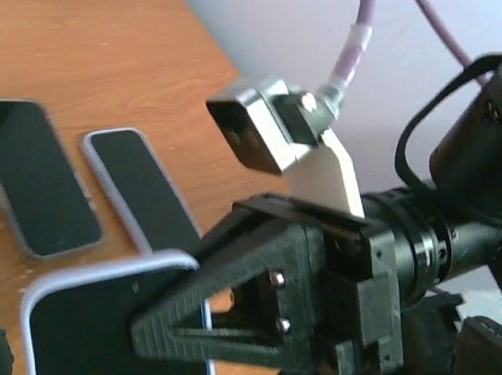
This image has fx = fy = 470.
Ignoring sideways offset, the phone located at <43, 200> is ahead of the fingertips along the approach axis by 10 in.
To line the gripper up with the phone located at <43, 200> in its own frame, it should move 6 in left and 4 in down.
